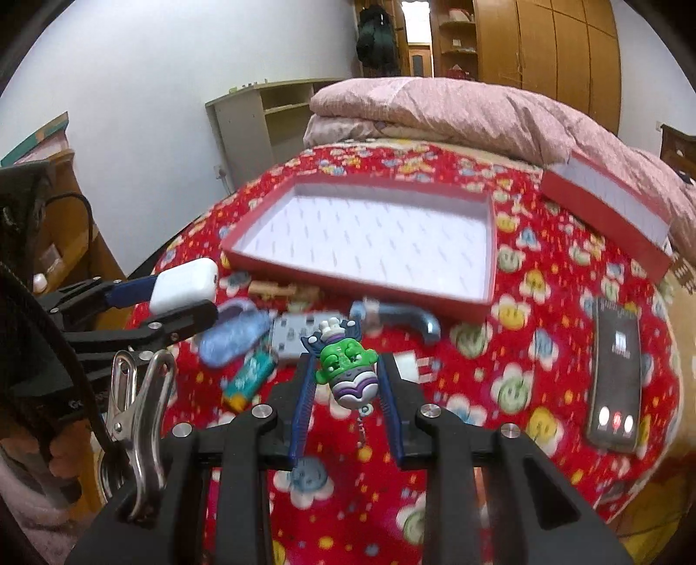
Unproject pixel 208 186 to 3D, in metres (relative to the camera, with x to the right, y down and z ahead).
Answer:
(-0.825, -0.627, 1.347)

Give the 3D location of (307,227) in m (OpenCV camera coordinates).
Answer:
(-0.050, -0.080, 0.323)

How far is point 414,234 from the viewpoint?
11.36 inches

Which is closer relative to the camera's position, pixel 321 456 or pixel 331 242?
pixel 321 456

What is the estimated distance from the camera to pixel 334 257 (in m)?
0.28

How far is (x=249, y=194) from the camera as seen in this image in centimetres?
42.0

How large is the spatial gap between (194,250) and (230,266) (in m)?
0.09

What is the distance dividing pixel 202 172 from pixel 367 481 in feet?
5.34

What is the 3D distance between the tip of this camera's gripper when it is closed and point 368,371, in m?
0.02

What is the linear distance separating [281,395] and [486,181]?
1.600 ft

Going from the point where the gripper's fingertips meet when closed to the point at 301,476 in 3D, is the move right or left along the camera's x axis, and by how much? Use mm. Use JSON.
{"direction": "left", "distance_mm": 33}

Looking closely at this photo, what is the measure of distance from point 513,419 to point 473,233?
0.21m

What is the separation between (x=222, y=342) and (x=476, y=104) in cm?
85.1

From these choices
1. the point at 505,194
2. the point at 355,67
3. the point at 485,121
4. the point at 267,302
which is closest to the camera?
the point at 267,302

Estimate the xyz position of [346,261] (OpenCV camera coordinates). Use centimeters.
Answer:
(-0.1, -3.1, 27.3)

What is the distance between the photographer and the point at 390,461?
0.495 ft

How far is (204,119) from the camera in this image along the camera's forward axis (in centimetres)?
113.1

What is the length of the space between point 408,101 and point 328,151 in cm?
32.8

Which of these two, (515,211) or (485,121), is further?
(485,121)

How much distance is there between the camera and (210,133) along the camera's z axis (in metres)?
1.21

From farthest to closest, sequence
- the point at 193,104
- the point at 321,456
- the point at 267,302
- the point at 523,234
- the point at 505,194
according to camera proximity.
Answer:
the point at 193,104 > the point at 505,194 > the point at 523,234 > the point at 267,302 > the point at 321,456

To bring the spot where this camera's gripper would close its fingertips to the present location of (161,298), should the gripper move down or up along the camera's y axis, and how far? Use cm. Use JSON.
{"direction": "up", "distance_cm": 3.2}

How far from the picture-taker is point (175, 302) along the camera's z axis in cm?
14.7

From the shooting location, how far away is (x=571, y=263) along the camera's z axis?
0.23 m

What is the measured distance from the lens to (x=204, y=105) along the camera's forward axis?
1.08 m

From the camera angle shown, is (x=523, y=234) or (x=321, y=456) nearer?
(x=321, y=456)

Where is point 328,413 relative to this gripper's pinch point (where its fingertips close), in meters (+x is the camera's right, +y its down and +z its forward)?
(-0.015, 0.051, 0.049)
